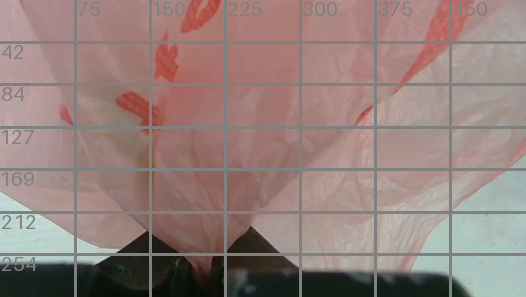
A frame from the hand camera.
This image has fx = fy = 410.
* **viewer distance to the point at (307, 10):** 8.8in
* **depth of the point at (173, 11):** 7.8in
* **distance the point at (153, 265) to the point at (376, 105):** 8.4in
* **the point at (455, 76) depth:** 11.1in
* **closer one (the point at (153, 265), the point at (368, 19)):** the point at (153, 265)
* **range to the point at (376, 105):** 10.3in
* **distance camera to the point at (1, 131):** 7.3in
